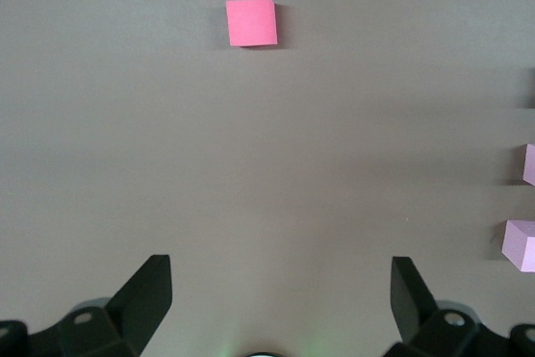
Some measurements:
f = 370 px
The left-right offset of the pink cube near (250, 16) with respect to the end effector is 6.2 cm left.
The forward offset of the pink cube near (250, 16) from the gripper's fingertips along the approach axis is 35.3 cm.
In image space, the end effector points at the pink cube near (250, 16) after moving up.
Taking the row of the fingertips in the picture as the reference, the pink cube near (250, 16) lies above it.
